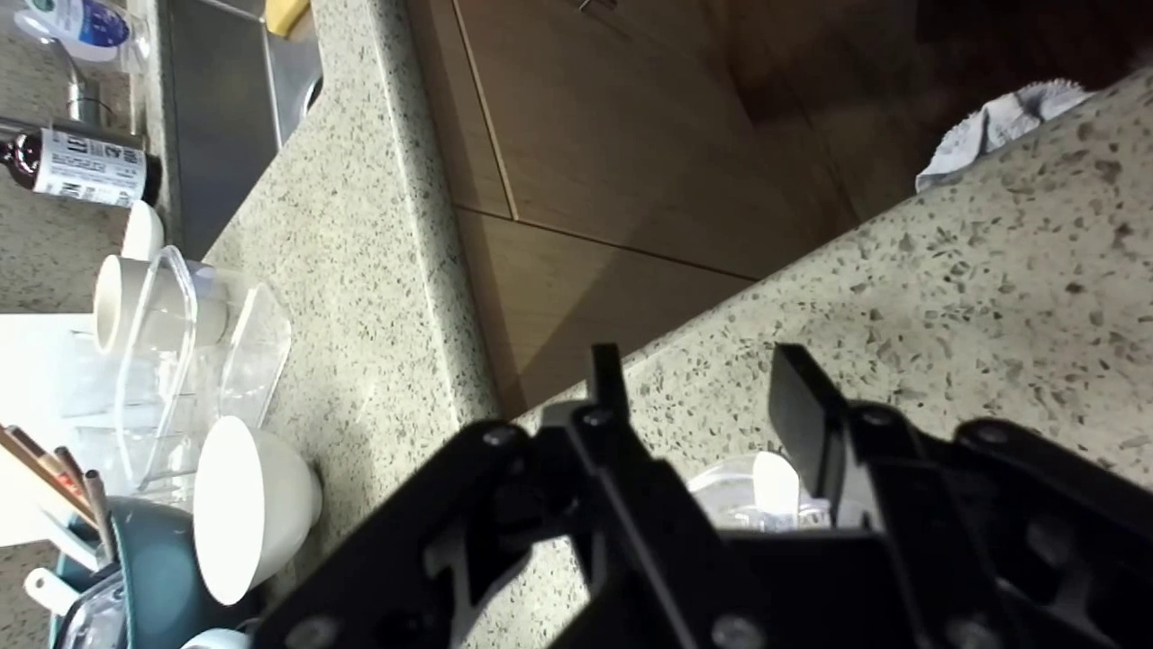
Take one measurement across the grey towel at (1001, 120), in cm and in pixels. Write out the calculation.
Physical size ≈ 6.9 cm
Edges: (929, 161), (1072, 82)
Size in pixels = sqrt((1072 - 929)^2 + (161 - 82)^2) = 163 px
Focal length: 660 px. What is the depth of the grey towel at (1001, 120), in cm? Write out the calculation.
Distance from the camera = focal length * physical size / size in pixels = 660 * 6.9 / 163 = 27.9 cm
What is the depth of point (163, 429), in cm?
63.5
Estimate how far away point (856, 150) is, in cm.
110.6
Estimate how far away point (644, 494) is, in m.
0.10
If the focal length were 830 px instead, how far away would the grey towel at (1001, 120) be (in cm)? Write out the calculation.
Distance from the camera = focal length * physical size / size in pixels = 830 * 6.9 / 163 = 35.1 cm
